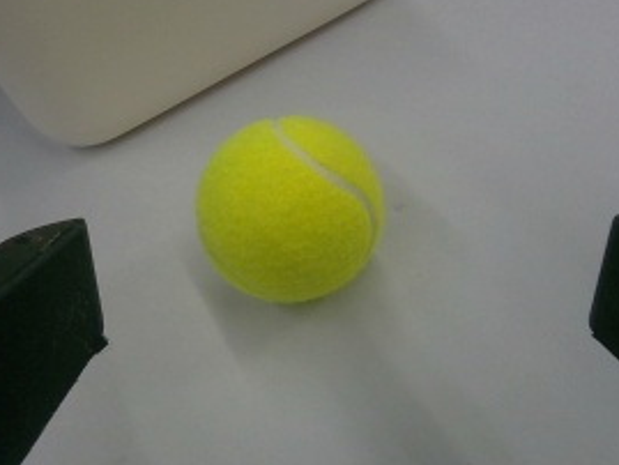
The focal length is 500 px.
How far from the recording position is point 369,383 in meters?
0.173

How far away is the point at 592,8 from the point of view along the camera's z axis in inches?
11.33

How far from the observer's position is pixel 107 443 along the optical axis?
0.566 ft

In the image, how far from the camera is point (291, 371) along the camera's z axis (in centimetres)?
18.0

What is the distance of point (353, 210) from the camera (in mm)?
160

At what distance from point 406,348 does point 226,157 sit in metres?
0.092

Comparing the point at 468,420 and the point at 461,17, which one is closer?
the point at 468,420

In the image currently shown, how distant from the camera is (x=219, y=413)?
0.571 feet

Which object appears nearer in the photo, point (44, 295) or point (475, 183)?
point (44, 295)

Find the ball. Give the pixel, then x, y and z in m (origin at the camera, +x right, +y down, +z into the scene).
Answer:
(291, 210), at (-0.006, -0.007, 0.152)

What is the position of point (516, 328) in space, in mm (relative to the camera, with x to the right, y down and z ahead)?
(75, 34, 179)

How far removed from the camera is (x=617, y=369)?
165 mm

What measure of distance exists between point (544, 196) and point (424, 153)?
5.6 centimetres

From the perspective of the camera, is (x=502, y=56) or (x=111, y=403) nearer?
(x=111, y=403)

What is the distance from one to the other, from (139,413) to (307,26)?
0.737ft

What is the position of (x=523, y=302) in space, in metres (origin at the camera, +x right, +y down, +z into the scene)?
(0.079, 0.026, 0.184)

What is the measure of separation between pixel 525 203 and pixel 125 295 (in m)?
0.173

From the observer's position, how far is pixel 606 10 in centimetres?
28.5
